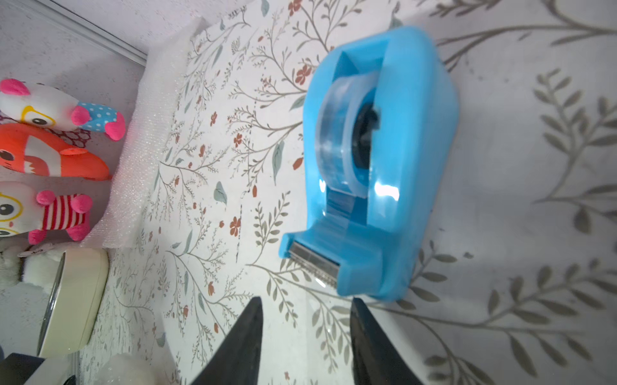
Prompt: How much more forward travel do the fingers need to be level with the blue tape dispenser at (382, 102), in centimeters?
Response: 1.6 centimeters along the approach axis.

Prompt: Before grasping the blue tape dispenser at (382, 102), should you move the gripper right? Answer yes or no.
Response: Yes.

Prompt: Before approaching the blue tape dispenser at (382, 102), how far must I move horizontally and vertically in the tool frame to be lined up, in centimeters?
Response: Shift 2.5 centimeters to the right and 8.0 centimeters up.

